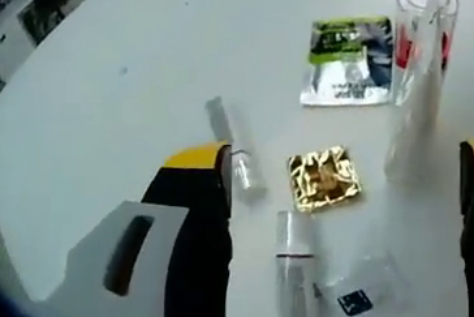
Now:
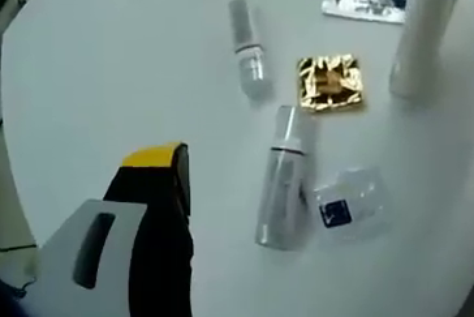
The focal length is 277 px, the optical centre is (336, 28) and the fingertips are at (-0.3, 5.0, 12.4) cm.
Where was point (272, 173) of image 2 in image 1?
[282, 278]
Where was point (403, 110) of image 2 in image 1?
[404, 195]
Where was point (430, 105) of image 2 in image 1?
[429, 184]
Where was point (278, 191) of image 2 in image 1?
[292, 294]
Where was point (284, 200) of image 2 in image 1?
[301, 302]
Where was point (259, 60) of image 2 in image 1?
[246, 167]
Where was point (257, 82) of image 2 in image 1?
[248, 190]
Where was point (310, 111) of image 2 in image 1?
[308, 211]
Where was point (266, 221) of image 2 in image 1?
out of view
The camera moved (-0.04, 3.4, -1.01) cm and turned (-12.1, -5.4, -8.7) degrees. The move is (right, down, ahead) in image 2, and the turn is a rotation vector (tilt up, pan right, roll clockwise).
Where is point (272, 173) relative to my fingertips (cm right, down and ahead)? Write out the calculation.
Match in image 1: (282, 278)
Lens distortion: too large to triangulate
Depth ≈ 18.7 cm
Right of the camera ≈ -4.9 cm
Down from the camera ≈ 11.1 cm
From the fingertips = (right, down, depth) - fingertips = (-4.9, 11.1, 18.7) - (-0.3, 5.0, 12.4) = (-4.6, 6.1, 6.3) cm
Would closing now pinch that exact spot? no
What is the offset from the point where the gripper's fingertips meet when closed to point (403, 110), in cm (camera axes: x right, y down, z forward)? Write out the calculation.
Match in image 1: (404, 195)
Lens distortion: too large to triangulate
Depth ≈ 24.6 cm
Right of the camera ≈ 6.2 cm
Down from the camera ≈ 7.6 cm
From the fingertips = (right, down, depth) - fingertips = (6.2, 7.6, 24.6) - (-0.3, 5.0, 12.4) = (6.5, 2.6, 12.2) cm
Would closing now pinch that exact spot? no
